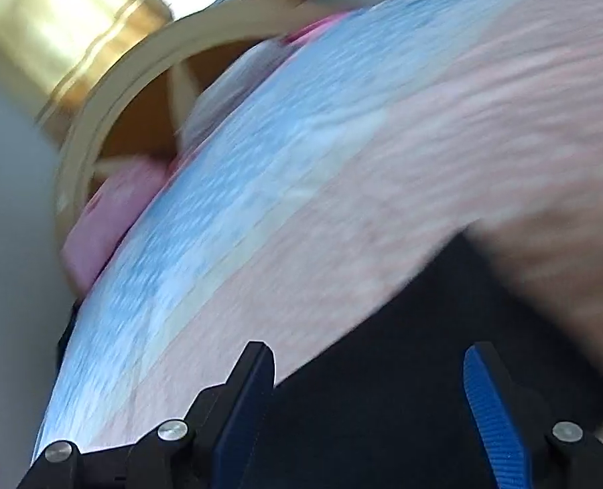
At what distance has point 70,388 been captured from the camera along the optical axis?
86.9 centimetres

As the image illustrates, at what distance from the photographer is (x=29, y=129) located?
66.23 inches

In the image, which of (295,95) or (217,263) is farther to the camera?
(295,95)

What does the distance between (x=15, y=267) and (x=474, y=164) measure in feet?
7.96

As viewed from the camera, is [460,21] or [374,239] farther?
[460,21]

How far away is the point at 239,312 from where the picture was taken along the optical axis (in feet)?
1.29

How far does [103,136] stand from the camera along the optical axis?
1.74 meters

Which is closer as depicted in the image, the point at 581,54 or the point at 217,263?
the point at 581,54

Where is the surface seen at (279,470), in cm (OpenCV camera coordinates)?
(-1.7, 13.3, 21.7)

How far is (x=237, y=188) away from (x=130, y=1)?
1501 mm

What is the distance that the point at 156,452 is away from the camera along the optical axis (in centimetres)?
6.9

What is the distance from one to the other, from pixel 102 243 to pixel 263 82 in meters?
0.87

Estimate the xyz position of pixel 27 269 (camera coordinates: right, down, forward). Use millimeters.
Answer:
(-1563, 141, 1944)

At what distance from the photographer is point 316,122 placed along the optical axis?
612mm

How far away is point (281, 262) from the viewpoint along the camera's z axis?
0.39 metres

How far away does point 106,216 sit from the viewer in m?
1.50

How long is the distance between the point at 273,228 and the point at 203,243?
22.2 centimetres

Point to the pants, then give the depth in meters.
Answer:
[403, 438], 0.173 meters
